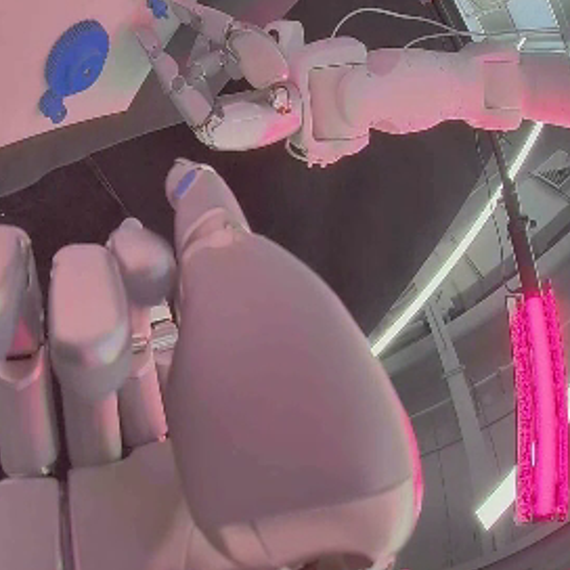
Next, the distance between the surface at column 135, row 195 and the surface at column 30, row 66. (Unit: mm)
I'd say 807mm.

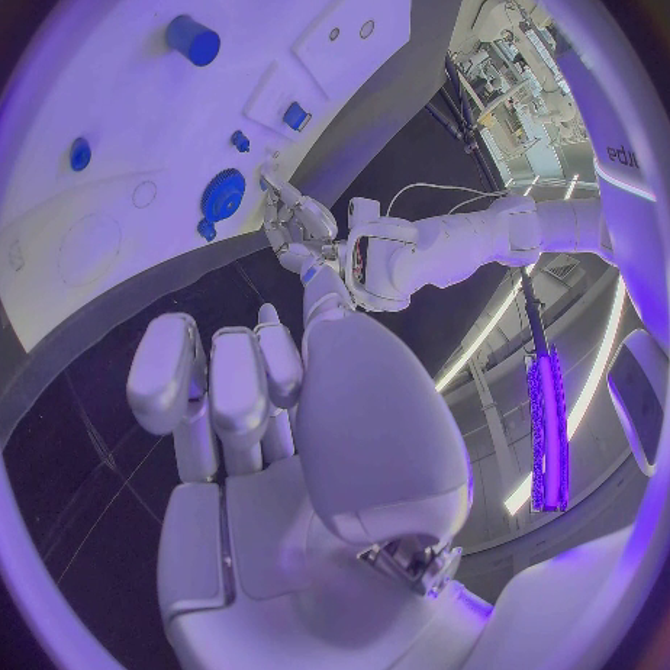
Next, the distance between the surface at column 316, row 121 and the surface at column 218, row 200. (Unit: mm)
I'd say 172mm.

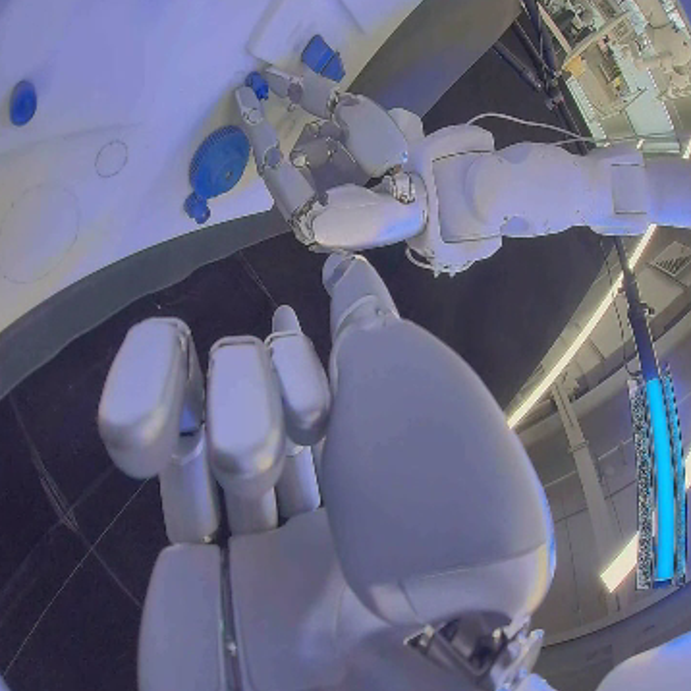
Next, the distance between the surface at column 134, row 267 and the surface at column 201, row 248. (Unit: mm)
I'd say 104mm.

